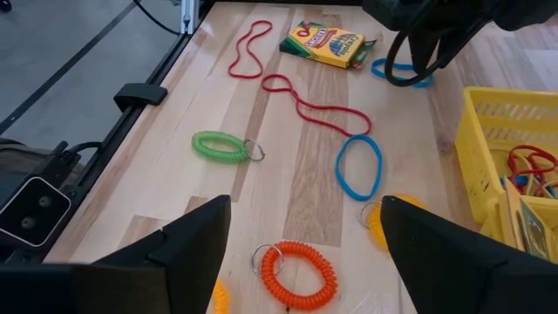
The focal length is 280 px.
Input: If a vertical crop line were drawn between the orange coil at <316, 299> and the green coil at <231, 157>, which side, left or right, should you keep to retain the orange coil at <316, 299>?
Output: right
Input: To drag the yellow coil at <372, 228> away from the green coil at <231, 157>, should I pull it leftward in the picture?
Output: no
Input: Working up from the photo's lower edge, would the yellow coil at <372, 228> be met later than the orange coil at <316, 299>?
Output: yes
